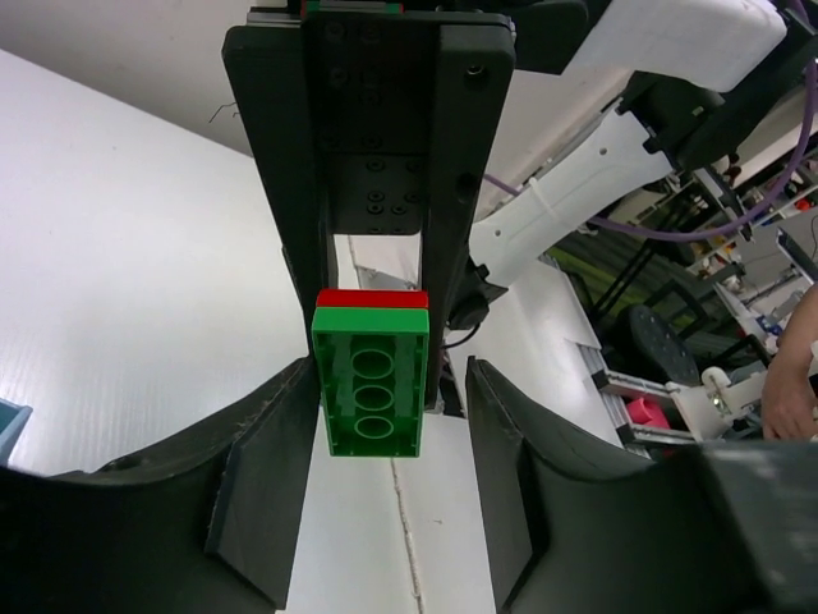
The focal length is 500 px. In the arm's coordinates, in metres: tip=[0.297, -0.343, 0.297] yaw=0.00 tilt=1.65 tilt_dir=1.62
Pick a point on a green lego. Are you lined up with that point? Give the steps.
Green lego: at (371, 348)
Where the gripper would land if lowered vertically: (369, 390)
Gap right in the picture ≈ -0.011 m
Gap up in the picture ≈ -0.003 m
Picture right, in the arm's axes = (cos(yaw), sin(yaw)) = (cos(0.00), sin(0.00)) = (1.000, 0.000)
Picture up, in the arm's axes = (-sin(yaw), cos(yaw)) = (0.000, 1.000)
Move = gap right × picture right + gap up × picture up = -0.011 × (1.000, 0.000) + (-0.003) × (0.000, 1.000) = (-0.011, -0.003) m
Goal = tip + move = (0.297, -0.343) + (-0.011, -0.003) = (0.286, -0.346) m
Distance to move = √((-0.011)² + (-0.003)²) = 0.011 m
Lined up (within 0.02 m)? 0.011 < 0.02, so yes
